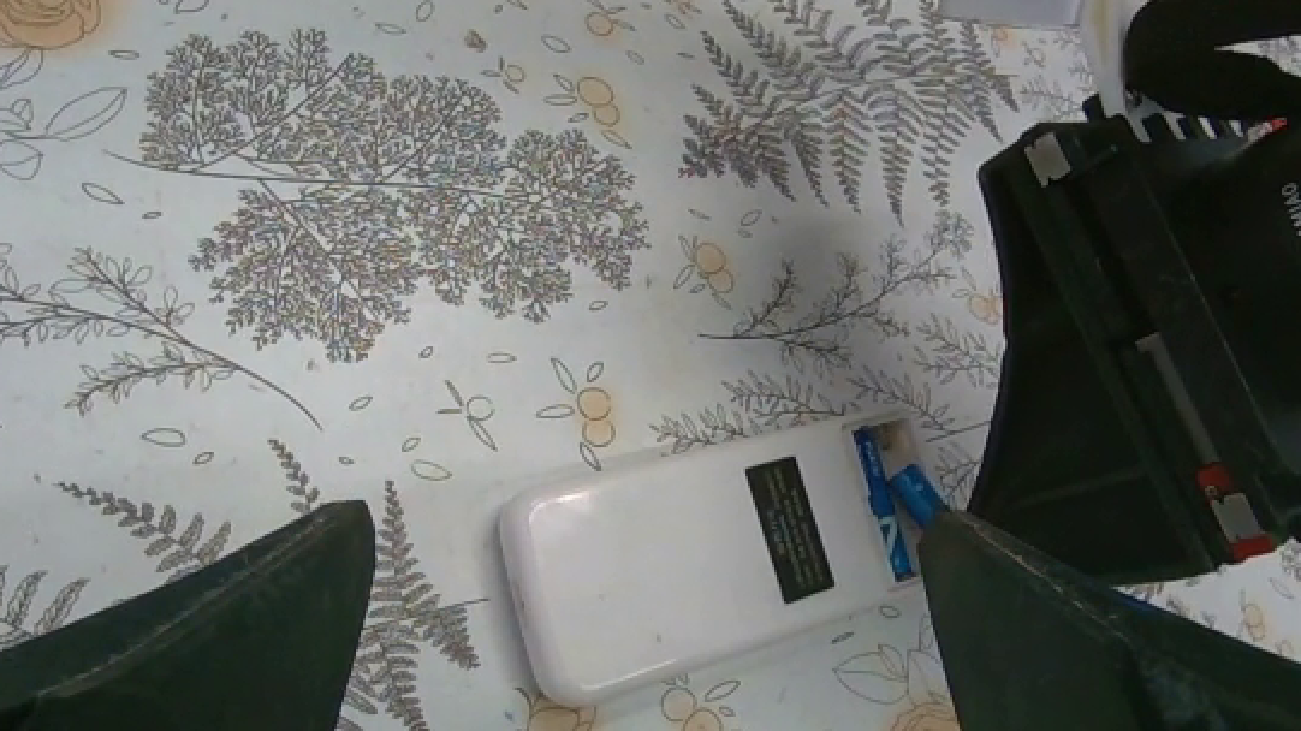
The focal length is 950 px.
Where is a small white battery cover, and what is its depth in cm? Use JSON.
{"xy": [657, 566], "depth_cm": 23.2}
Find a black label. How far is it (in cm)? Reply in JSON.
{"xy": [789, 530], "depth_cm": 25.1}
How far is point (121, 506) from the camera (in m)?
0.203
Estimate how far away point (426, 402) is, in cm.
23.7
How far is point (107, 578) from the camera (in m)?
0.199
